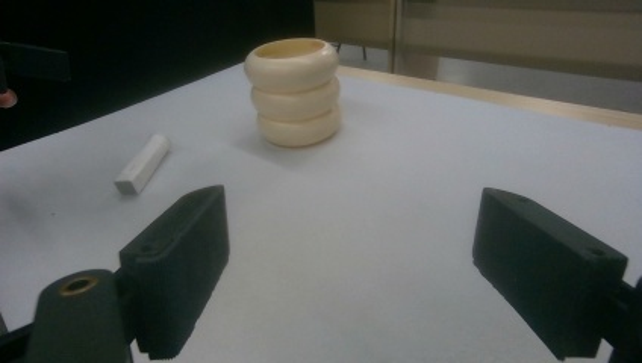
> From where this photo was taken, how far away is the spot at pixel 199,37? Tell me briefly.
80.6 cm or so.
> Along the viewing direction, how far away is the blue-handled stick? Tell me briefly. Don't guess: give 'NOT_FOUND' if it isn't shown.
NOT_FOUND
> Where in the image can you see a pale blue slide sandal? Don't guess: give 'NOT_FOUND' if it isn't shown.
NOT_FOUND
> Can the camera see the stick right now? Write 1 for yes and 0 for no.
1
